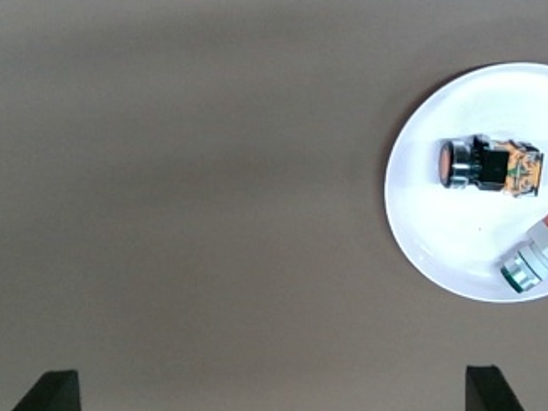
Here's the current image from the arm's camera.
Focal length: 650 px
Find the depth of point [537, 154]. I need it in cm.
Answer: Approximately 44.5 centimeters
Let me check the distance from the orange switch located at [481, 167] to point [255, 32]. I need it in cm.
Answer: Approximately 18.6 centimeters
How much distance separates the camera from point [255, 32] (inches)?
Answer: Approximately 18.0 inches
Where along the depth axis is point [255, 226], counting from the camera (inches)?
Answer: Approximately 20.1 inches
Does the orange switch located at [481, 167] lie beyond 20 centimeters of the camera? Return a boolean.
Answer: True
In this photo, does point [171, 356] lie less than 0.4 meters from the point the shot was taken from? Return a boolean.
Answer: False
